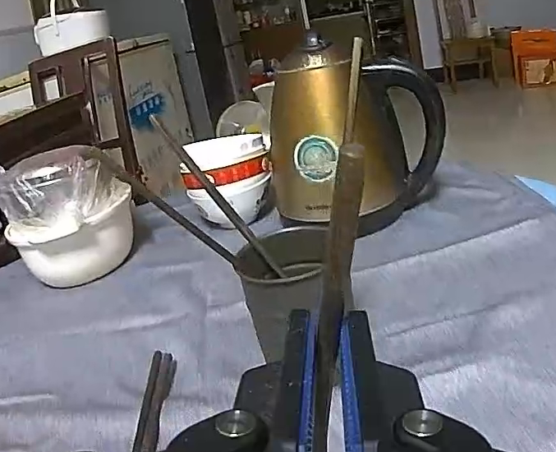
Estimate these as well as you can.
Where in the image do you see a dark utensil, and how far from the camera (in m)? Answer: x=154, y=400, 0.4 m
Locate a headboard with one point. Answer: I don't see the headboard anywhere in the frame.
